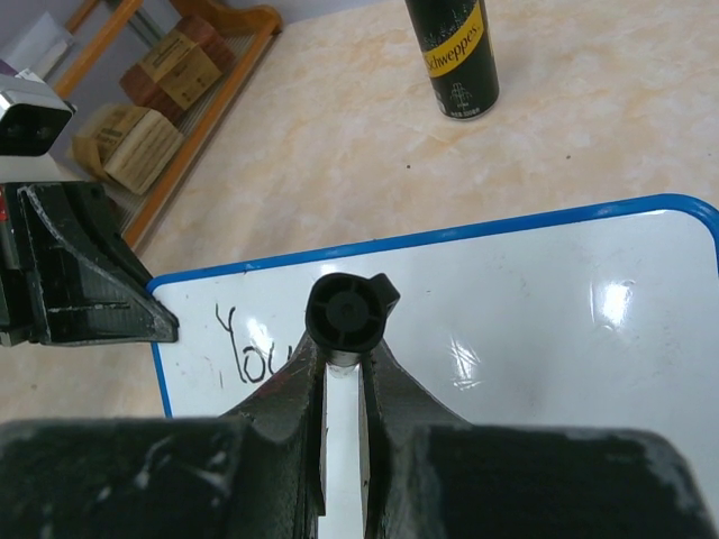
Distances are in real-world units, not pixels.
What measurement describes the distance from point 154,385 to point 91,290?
7.21 inches

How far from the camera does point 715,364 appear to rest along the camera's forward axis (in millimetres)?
156

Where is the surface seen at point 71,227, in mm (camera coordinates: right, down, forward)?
(-177, -28, 267)

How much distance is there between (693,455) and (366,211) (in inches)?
12.06

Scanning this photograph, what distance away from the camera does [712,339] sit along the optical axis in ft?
0.51

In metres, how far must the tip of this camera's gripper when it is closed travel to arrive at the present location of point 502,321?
0.07

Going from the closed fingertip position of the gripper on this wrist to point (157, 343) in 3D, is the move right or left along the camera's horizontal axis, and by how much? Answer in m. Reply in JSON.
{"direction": "left", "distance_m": 0.125}

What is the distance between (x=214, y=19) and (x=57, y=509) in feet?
2.60

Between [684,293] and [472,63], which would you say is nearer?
[684,293]

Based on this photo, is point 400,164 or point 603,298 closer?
point 603,298

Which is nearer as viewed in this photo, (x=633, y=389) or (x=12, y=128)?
(x=633, y=389)

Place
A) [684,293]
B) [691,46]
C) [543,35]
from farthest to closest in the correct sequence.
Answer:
[543,35]
[691,46]
[684,293]

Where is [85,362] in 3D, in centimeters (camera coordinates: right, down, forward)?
(-30.5, 9.9, 48.6)

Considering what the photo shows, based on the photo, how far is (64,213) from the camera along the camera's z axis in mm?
268

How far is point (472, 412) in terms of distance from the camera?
0.20 meters

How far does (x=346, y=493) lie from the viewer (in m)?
0.23

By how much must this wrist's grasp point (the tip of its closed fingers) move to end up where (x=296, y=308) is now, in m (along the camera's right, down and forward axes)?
(-0.029, -0.002, 0.082)

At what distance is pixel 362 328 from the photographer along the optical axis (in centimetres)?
6.8

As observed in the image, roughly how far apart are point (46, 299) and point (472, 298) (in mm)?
252

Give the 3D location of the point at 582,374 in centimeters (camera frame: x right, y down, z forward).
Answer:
(8.9, 4.0, 17.4)

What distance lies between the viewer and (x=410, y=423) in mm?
76

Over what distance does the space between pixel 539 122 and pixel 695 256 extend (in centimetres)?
25.9

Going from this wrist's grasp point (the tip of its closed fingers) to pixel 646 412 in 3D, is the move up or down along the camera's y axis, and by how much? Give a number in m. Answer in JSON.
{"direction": "down", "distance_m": 0.033}

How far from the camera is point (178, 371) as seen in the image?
0.28m

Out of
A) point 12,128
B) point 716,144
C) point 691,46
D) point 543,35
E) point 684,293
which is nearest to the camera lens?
point 684,293

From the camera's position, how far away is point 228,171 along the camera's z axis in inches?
21.30
